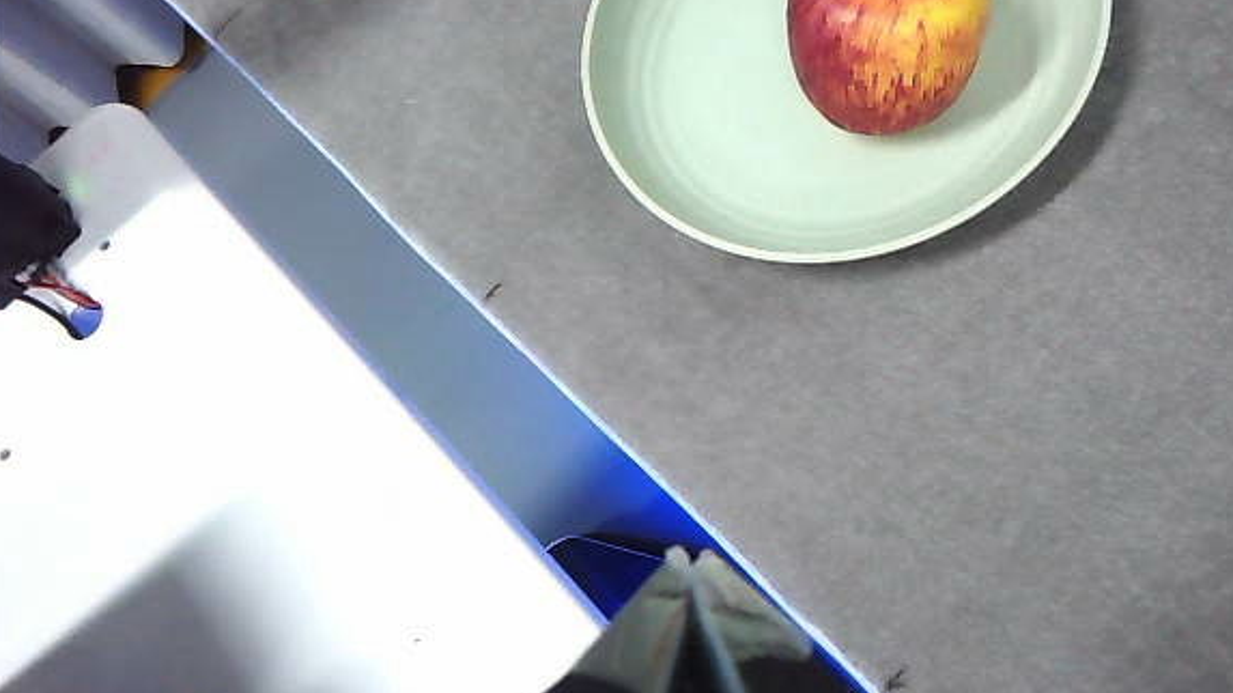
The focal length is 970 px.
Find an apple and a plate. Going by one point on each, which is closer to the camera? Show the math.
Apple: pixel (887, 11), depth ≈ 31.5 cm
Plate: pixel (706, 125), depth ≈ 40.0 cm
Depths: 31.5 < 40.0
Closer to the camera: apple
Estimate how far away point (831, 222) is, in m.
0.370
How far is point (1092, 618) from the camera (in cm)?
31.2
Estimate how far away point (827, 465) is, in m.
0.348
